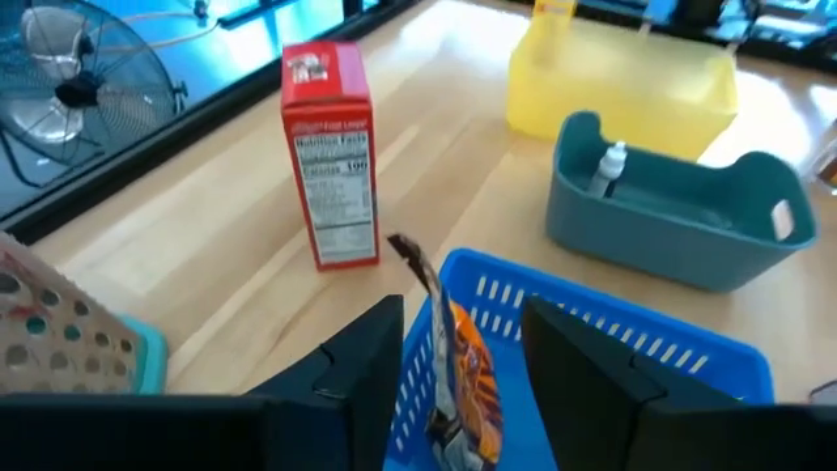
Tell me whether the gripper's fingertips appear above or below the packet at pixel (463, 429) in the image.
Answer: Above
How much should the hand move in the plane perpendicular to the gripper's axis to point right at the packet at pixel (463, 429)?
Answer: Right 0.3 cm and down 4.5 cm
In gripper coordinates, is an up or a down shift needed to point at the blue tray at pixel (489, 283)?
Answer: Down
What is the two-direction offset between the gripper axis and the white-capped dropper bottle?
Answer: Right 12.6 cm and up 0.2 cm
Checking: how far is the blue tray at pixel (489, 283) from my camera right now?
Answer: About 22.6 cm
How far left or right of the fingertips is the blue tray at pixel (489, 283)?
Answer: Right 2.5 cm
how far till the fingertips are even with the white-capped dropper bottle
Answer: About 21.1 cm
